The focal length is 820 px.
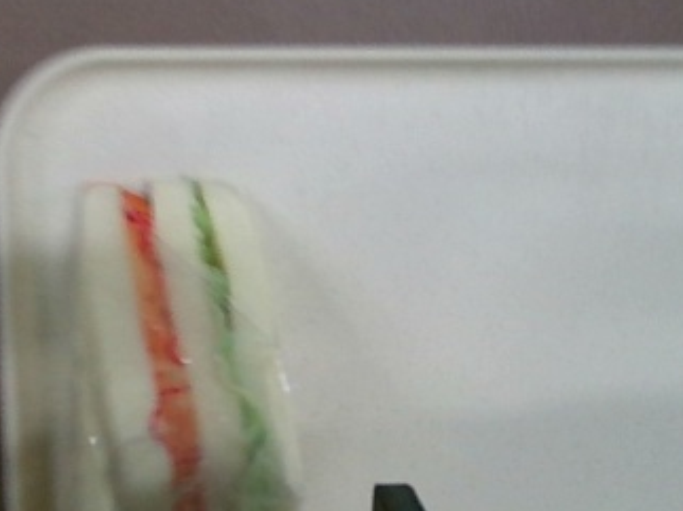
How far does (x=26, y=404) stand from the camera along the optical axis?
0.248m

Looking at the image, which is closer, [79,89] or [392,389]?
[79,89]

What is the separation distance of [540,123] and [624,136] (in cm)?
2.9

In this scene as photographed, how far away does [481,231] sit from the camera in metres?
0.269

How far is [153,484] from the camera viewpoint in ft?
0.644

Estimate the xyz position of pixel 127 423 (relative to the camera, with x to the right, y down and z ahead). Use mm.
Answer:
(-53, 42, 201)

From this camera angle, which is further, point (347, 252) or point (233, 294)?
point (347, 252)

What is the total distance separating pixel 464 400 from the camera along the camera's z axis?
27.7 centimetres

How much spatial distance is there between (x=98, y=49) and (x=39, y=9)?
21mm

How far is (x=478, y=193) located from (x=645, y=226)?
0.190 feet

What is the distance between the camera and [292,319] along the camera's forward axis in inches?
10.27

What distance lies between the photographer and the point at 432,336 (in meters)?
0.272

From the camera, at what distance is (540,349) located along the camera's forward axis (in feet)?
0.918

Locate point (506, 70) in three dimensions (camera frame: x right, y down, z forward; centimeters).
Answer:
(5.1, -5.8, 26.3)

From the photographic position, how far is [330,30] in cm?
25.1

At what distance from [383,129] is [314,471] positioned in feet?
0.370

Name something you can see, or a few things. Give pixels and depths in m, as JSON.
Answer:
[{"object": "tray", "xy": [578, 254], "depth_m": 0.277}]

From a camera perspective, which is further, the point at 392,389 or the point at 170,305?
the point at 392,389
